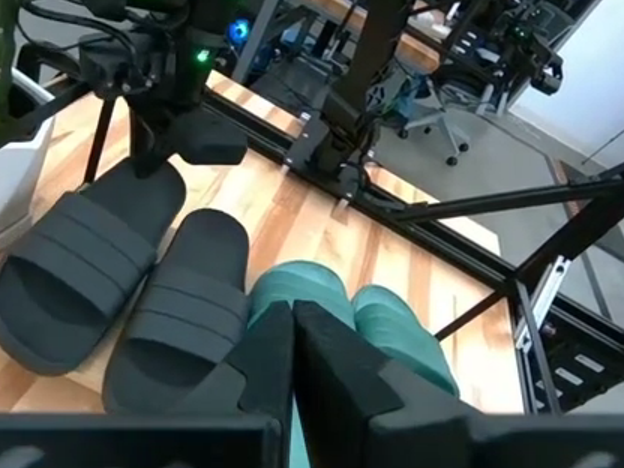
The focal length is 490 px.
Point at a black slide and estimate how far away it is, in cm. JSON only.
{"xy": [72, 270], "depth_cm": 37.1}
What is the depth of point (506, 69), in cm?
200.7
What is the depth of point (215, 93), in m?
0.862
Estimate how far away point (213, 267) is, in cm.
43.6
